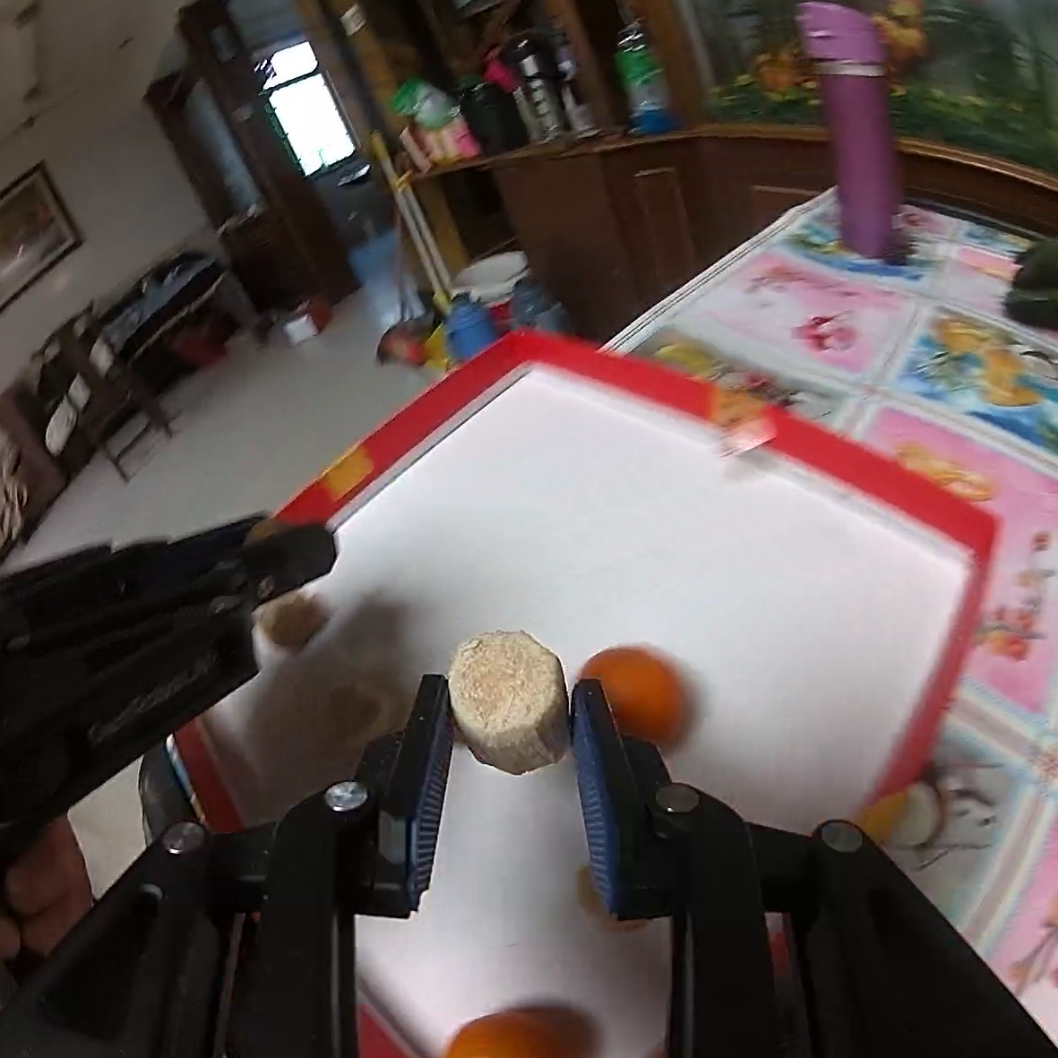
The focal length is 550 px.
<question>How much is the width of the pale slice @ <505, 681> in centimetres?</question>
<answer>2.3</answer>
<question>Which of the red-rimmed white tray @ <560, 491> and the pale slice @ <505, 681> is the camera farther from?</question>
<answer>red-rimmed white tray</answer>
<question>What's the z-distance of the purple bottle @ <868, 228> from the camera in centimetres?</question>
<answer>31.0</answer>
